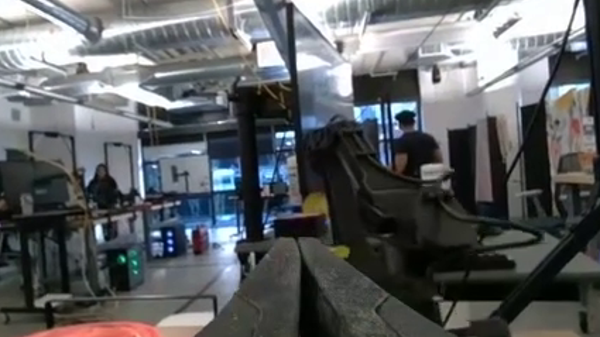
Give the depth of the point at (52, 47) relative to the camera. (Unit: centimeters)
432.2 centimeters
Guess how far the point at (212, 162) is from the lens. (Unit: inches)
212.0 inches
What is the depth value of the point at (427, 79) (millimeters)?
5462 millimeters
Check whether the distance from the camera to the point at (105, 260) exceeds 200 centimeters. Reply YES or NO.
YES
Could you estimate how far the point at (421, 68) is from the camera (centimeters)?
545.7 centimeters
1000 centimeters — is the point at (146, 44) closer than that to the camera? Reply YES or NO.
YES
